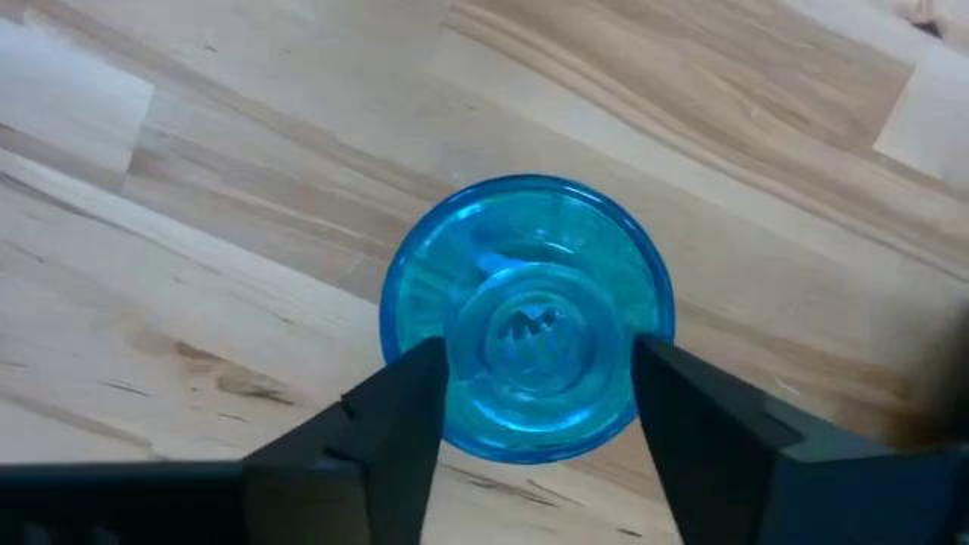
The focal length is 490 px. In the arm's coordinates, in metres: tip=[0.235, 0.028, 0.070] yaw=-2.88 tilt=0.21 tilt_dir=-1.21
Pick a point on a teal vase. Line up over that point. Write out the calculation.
Teal vase: pixel (527, 315)
Where the gripper would land: (538, 349)
Error right in the image ≈ -0.002 m
Error up in the image ≈ 0.008 m
Image right, in the arm's axes = (cos(yaw), sin(yaw)) = (cos(-2.88), sin(-2.88)) = (-0.966, -0.259)
Image up, in the arm's axes = (-sin(yaw), cos(yaw)) = (0.259, -0.966)
Move = error right × image right + error up × image up = -0.002 × (-0.966, -0.259) + 0.008 × (0.259, -0.966) = (0.004, -0.007) m
New position = tip + move = (0.235, 0.028) + (0.004, -0.007) = (0.239, 0.021) m
Length of the move = √(0.004² + (-0.007)²) = 0.008 m
Already lined up (within 0.02 m)? 0.008 < 0.02, so yes
